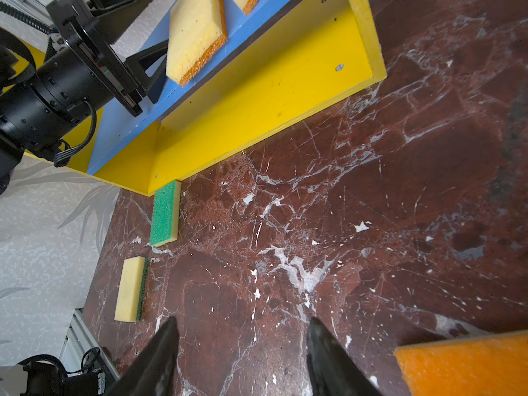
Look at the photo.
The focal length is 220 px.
Question: how much distance between gripper fingers and the orange-backed sponge @ [457, 366]
Report lengths in millimetres.
Answer: 164 millimetres.

Question: Gripper-frame vertical error to the pale sponge @ [198, 35] in millimetres?
Answer: Up: 123 millimetres.

Question: The pale sponge @ [198, 35] is on the left or the right of the end effector?
Answer: Left.

Question: how much further forward from the jaw tips to the pale sponge @ [198, 35]
Report lengths in millimetres.
Answer: 191 millimetres.

